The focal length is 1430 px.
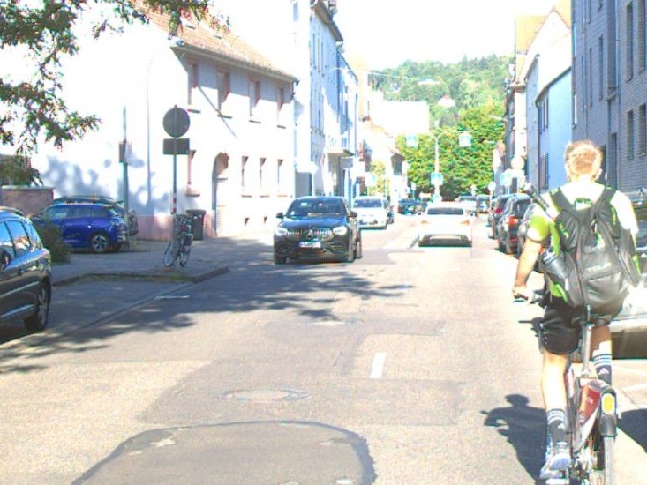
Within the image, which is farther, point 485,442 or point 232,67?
point 232,67

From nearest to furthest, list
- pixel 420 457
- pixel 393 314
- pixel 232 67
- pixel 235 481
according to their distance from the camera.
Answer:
pixel 235 481 < pixel 420 457 < pixel 393 314 < pixel 232 67

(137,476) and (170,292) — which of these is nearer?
(137,476)

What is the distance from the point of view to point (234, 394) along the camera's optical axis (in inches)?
458

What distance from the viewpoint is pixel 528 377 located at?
13117 millimetres

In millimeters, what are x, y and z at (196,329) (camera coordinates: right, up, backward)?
(-1583, -1035, -18106)

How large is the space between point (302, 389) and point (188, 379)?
129 centimetres

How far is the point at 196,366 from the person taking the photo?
45.3 feet

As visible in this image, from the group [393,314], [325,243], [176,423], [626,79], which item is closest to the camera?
[176,423]

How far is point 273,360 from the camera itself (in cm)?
1432

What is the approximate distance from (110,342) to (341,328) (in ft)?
9.20

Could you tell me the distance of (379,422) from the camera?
1027cm

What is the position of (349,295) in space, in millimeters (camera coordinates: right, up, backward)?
(435, -817, -22996)

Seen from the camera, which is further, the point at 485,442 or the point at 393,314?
the point at 393,314

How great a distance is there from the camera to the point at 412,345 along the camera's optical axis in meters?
15.6

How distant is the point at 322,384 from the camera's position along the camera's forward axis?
12.2 meters

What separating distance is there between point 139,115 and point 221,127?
18.9ft

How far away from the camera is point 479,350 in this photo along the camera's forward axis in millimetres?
15275

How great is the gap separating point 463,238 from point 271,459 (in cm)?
3792

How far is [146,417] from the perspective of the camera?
10572 mm

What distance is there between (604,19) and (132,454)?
39369 mm

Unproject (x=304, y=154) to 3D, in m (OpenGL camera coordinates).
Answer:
(-0.91, 4.02, -68.43)

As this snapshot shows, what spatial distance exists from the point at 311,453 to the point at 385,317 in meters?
9.89
